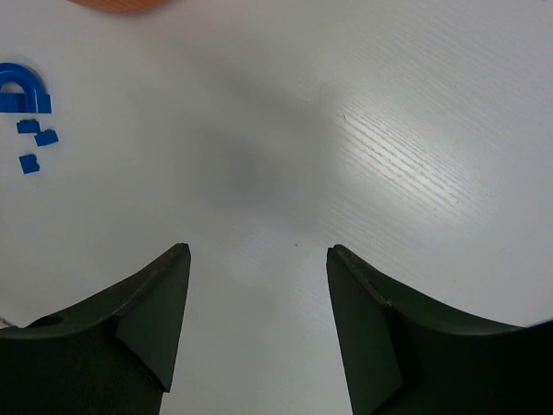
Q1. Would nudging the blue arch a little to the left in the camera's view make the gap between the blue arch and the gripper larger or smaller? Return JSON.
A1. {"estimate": "larger"}

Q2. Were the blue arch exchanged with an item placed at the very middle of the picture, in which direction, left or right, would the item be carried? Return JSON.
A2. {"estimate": "left"}

